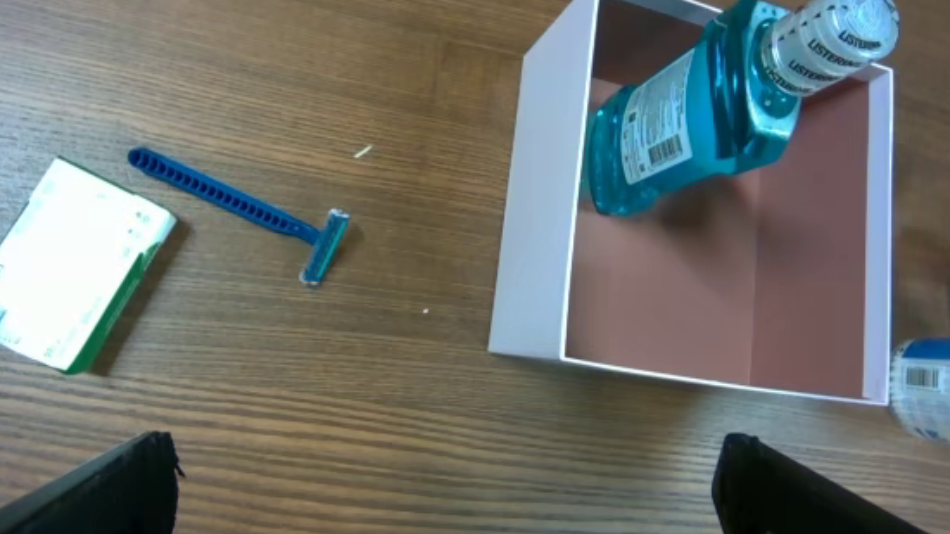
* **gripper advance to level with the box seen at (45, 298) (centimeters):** 14.7
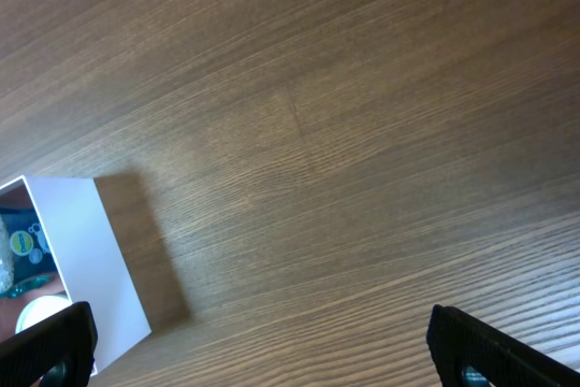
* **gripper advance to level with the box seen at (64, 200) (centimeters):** 23.9
